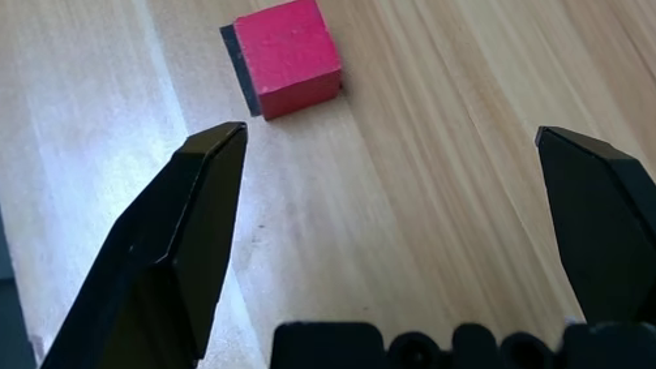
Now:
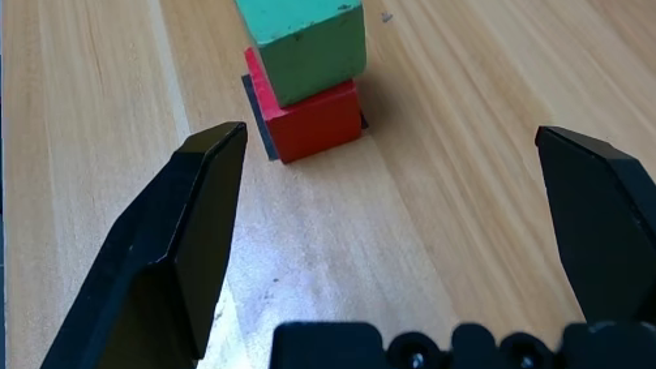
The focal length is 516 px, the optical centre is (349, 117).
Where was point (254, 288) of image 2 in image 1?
[243, 233]
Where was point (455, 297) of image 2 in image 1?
[412, 243]
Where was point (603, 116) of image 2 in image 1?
[543, 89]
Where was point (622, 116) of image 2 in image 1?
[559, 90]
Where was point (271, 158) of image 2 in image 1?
[253, 114]
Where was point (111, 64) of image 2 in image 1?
[81, 5]
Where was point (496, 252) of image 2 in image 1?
[447, 206]
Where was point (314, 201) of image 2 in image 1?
[293, 156]
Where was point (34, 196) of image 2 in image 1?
[20, 144]
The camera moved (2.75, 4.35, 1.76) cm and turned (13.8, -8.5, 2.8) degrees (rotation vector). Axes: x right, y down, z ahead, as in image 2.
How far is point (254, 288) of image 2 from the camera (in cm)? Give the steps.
Same point in image 1: (243, 233)
Lens distortion: small
Without the rotation = (243, 233) rotated by (-13.8, 8.5, -2.8) degrees = (325, 374)
Parallax in y = 374 - 288 = 86 px
Pixels from centre = 374 - 117 = 257 px
Depth = (focal length * move down - pixels from centre * move ahead) / parallax = (516 * 4.35 - 257 * 1.76) / 86 = (2244.6 - 452.32) / 86 = 1792.28 / 86 = 20.8 cm
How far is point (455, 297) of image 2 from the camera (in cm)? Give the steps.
Same point in image 1: (412, 243)
Lens distortion: small
Without the rotation = (412, 243) rotated by (-13.8, 8.5, -2.8) degrees = (513, 387)
Parallax in y = 387 - 297 = 90 px
Pixels from centre = 387 - 117 = 270 px
Depth = (focal length * move down - pixels from centre * move ahead) / parallax = (516 * 4.35 - 270 * 1.76) / 90 = (2244.6 - 475.2) / 90 = 1769.4 / 90 = 19.7 cm
